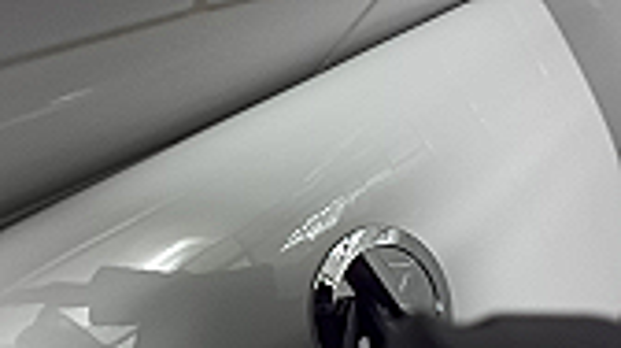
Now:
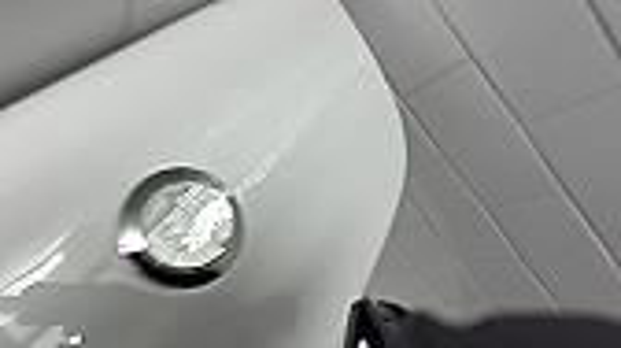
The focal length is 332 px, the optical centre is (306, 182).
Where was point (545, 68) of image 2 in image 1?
out of view
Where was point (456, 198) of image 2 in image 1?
out of view
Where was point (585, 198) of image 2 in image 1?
out of view
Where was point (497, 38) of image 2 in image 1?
out of view
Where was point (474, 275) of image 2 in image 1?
out of view
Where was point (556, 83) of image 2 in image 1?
out of view
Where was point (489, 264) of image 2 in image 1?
out of view
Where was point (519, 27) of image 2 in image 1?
out of view
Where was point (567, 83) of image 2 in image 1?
out of view
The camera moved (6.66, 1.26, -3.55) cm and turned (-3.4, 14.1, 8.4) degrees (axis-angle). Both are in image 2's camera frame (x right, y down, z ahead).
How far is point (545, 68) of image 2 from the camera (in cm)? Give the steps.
Same point in image 1: out of view, so can't triangulate
Depth: about 24.9 cm
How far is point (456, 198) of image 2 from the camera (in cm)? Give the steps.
Same point in image 1: out of view, so can't triangulate
Depth: about 36.7 cm
